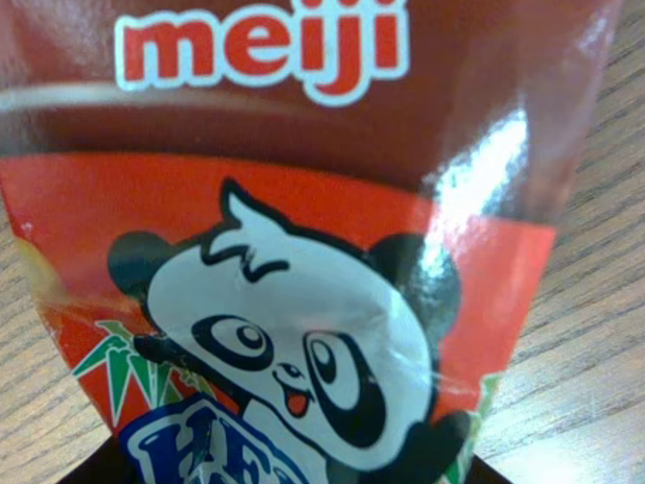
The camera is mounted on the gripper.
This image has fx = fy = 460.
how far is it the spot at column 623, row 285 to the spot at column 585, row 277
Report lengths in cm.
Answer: 0.8cm
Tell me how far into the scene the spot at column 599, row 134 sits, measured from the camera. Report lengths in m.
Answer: 0.094m
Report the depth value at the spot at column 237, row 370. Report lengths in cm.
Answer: 5.3cm
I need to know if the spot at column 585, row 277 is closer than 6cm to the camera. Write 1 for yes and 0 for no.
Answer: 0
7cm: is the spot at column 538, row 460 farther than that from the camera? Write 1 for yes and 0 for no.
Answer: 1
